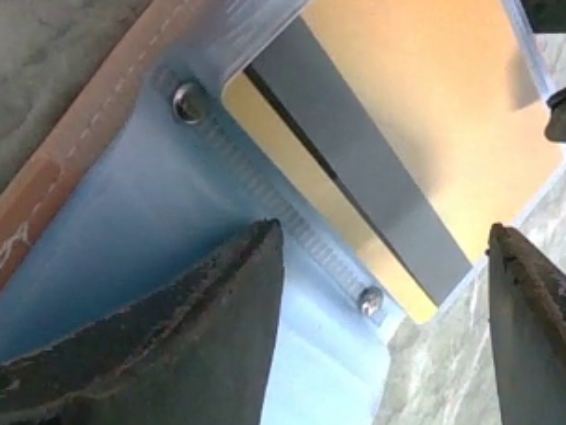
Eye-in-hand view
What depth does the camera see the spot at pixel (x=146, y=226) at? ~136 millimeters
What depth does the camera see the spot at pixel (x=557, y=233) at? ~269 millimeters
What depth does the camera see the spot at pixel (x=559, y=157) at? ~186 millimeters
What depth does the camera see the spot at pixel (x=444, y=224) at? ~171 millimeters
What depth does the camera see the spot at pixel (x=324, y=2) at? ~129 millimeters
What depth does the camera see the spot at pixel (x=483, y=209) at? ~177 millimeters
